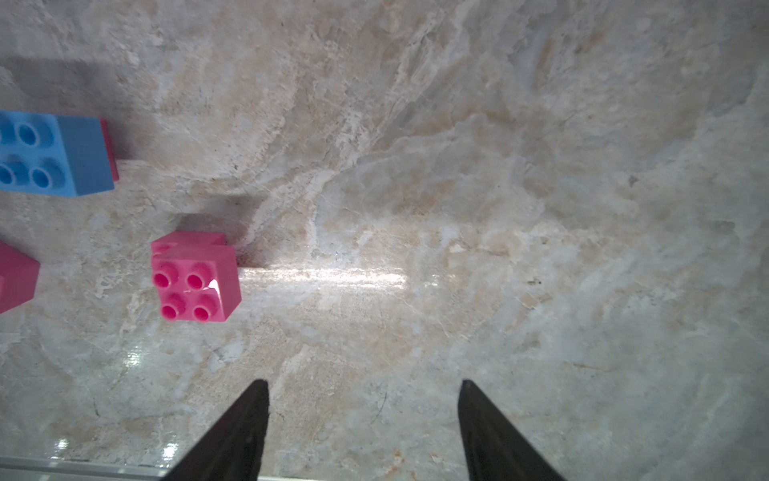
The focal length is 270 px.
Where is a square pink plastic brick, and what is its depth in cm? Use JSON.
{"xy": [196, 281], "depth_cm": 12.9}
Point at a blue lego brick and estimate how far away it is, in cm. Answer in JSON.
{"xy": [54, 157], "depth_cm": 11.4}
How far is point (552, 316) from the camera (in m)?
0.168
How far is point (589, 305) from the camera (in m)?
0.165
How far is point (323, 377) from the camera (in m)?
0.194
